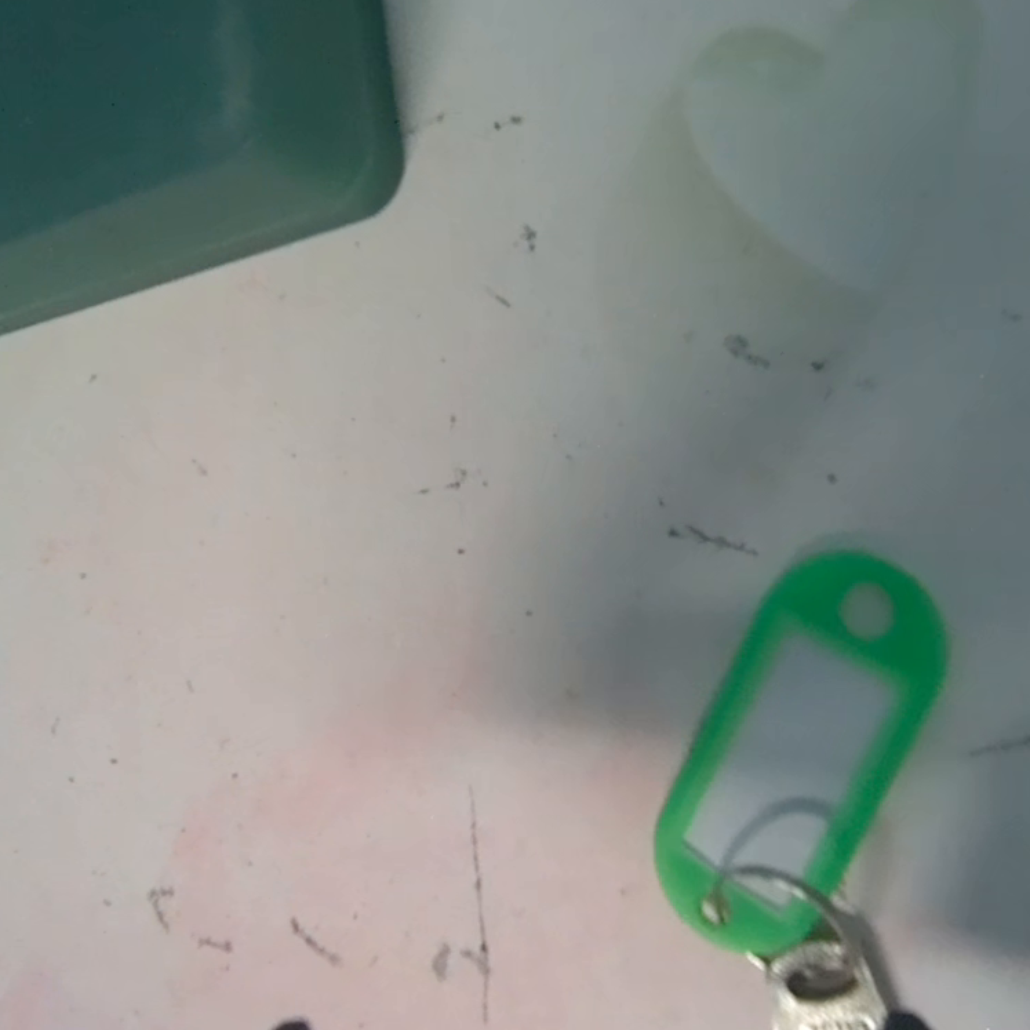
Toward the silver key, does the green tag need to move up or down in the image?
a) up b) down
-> b
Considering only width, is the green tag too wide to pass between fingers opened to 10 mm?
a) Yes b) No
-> a
